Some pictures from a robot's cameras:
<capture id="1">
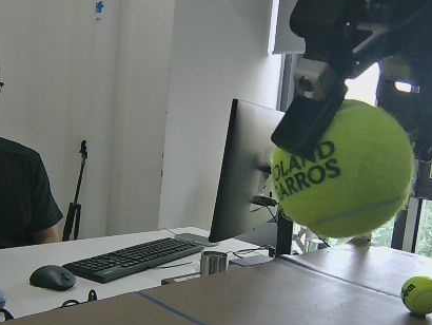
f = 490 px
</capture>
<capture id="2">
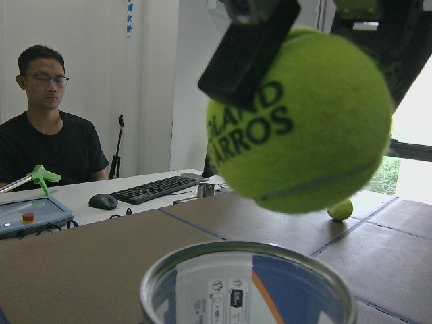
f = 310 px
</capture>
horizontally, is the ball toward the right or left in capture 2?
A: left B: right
B
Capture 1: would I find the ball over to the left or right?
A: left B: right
B
